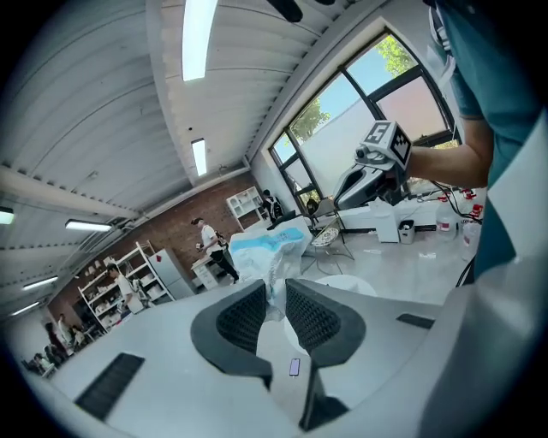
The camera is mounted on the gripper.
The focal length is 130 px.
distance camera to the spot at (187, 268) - 367.3 cm
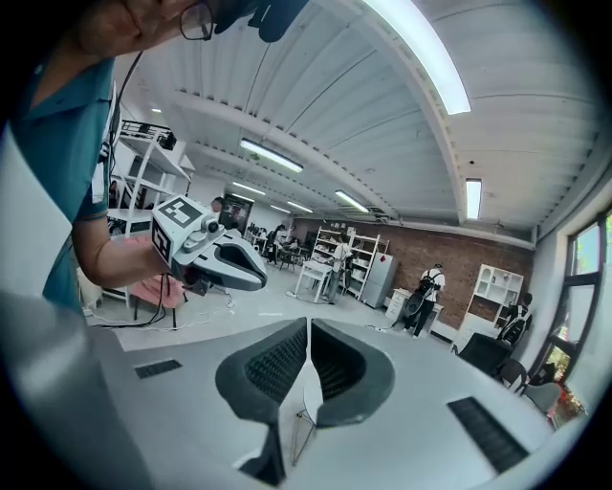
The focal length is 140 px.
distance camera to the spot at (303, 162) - 326.0 cm
